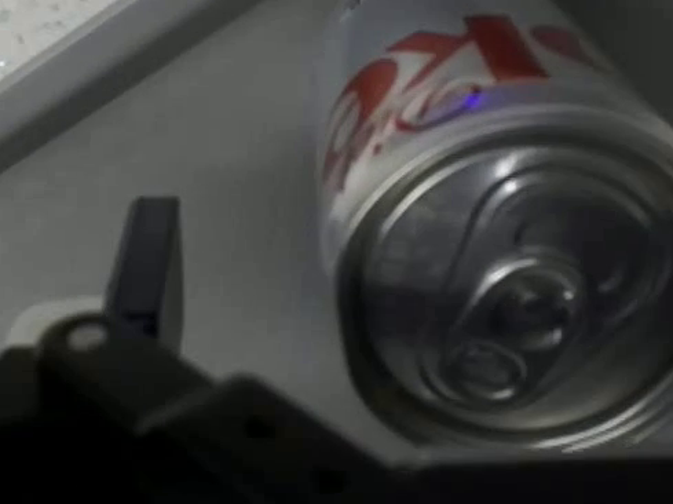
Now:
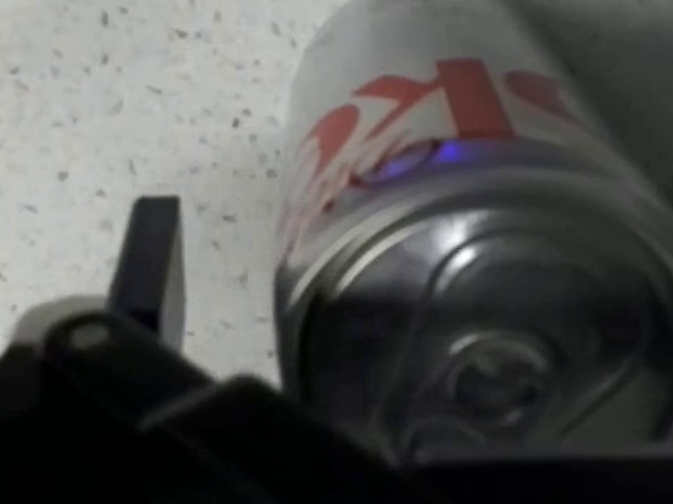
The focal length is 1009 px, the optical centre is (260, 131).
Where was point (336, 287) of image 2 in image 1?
moved
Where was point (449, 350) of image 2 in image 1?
moved
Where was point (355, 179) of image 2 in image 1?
moved
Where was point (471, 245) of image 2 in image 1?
moved
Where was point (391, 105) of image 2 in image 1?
moved
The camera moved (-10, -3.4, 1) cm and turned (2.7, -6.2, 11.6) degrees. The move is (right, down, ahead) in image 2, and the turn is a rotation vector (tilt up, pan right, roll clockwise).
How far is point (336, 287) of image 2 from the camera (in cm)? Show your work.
Match in image 1: it moved, so can't triangulate
Estimated depth: about 13.6 cm
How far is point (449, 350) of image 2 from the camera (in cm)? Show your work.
Match in image 1: it moved, so can't triangulate
Estimated depth: about 13.6 cm
